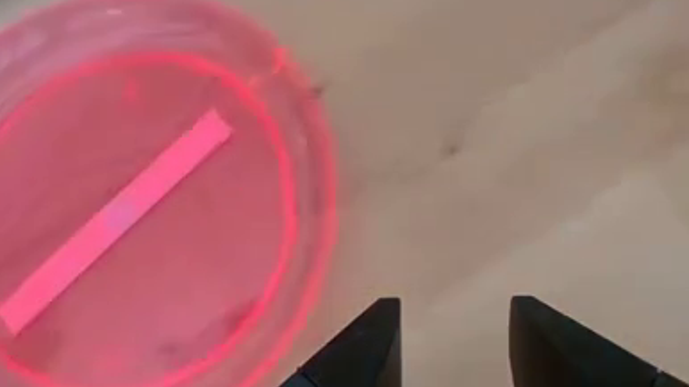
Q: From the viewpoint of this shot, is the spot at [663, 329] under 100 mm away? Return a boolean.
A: false
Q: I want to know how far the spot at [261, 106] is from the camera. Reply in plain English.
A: Maybe 200 mm.
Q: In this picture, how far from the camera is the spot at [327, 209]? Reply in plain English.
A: Roughly 187 mm.
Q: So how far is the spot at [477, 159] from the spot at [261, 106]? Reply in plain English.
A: Around 74 mm.
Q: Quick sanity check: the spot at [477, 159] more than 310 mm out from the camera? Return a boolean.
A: false
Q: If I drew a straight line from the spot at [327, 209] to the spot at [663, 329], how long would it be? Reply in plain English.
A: About 108 mm, straight-line.
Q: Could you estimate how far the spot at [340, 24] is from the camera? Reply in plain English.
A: Somewhere near 205 mm.
